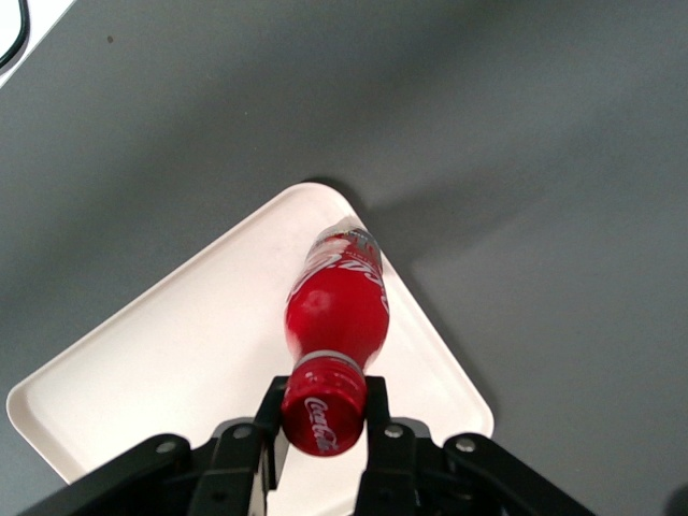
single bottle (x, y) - (335, 306)
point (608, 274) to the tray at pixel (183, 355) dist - 34.1 cm
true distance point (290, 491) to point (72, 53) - 39.6 cm
